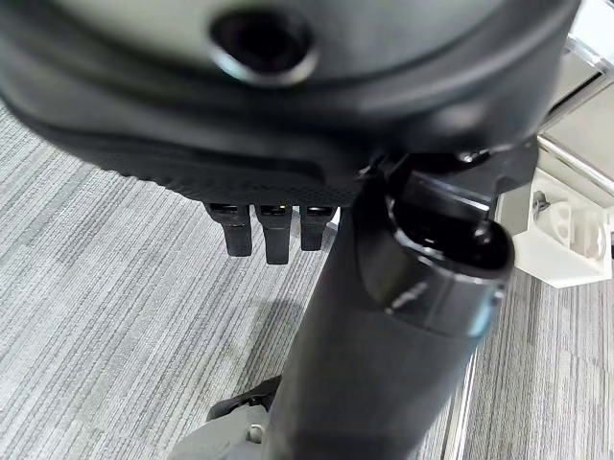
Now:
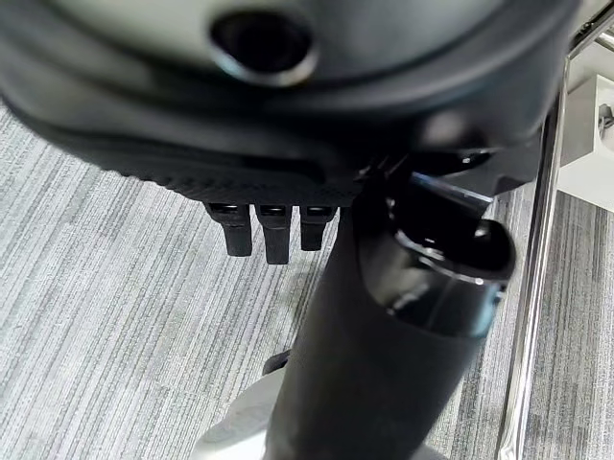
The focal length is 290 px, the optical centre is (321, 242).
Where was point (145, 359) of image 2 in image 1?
[81, 397]
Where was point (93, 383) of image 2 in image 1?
[20, 419]
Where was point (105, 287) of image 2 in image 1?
[51, 315]
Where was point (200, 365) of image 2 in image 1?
[141, 407]
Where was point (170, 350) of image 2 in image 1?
[110, 388]
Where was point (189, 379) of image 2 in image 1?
[126, 421]
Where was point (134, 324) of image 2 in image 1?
[76, 357]
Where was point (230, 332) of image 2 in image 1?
[178, 373]
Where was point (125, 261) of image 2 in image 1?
[77, 290]
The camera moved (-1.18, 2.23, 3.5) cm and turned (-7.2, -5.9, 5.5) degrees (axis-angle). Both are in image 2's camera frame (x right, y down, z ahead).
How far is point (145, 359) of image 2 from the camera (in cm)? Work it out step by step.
Same point in image 1: (81, 397)
Lens distortion: small
With the camera's turn undone = (81, 397) rotated by (7.2, 5.9, -5.5) degrees = (151, 362)
Shift in x = 151 - 145 = 6 px, too small to triangulate
Estimated depth ≈ 54.8 cm
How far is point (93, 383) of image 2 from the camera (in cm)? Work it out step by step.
Same point in image 1: (20, 419)
Lens distortion: too large to triangulate
Estimated depth ≈ 53.2 cm
